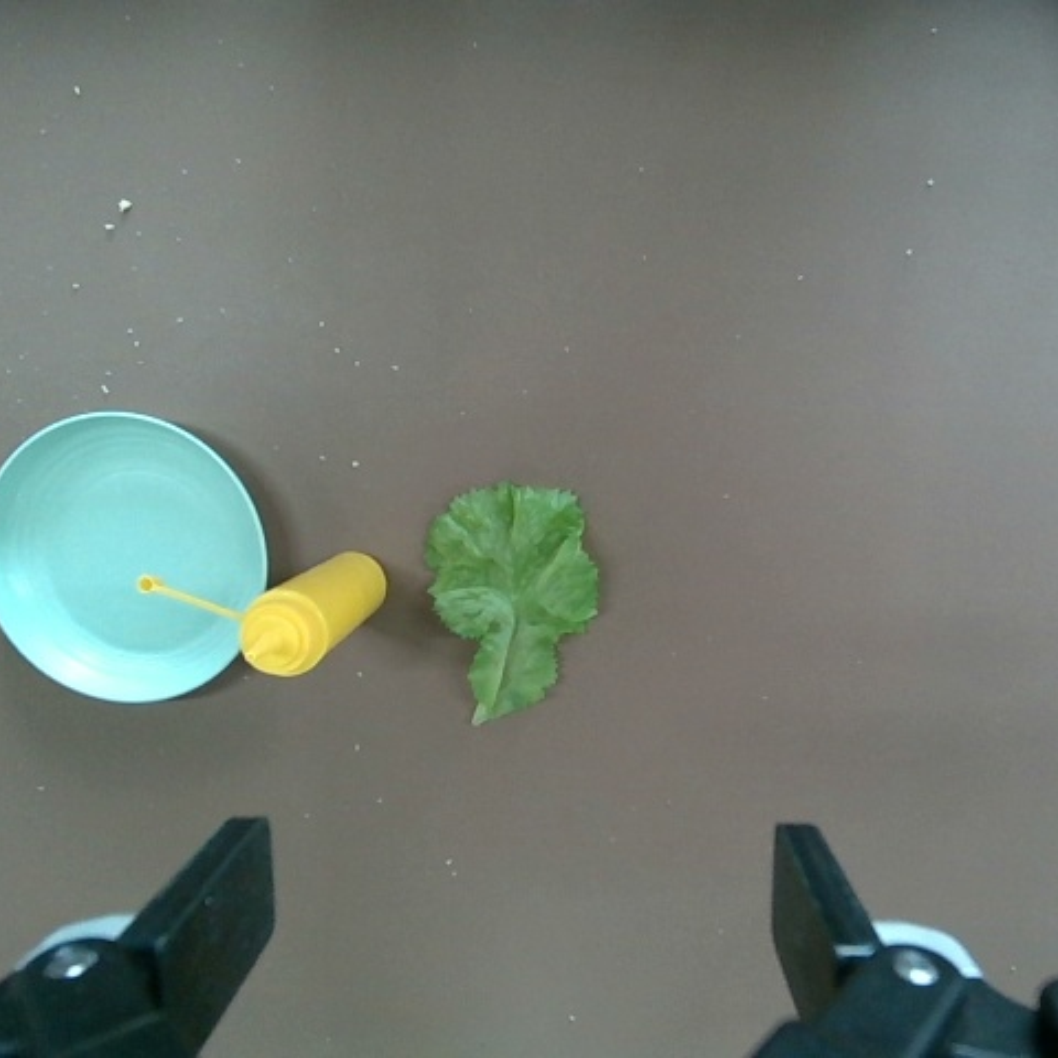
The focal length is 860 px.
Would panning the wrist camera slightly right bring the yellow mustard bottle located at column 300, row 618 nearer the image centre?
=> no
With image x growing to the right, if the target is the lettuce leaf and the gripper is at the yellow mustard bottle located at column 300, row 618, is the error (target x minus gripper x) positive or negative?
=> positive
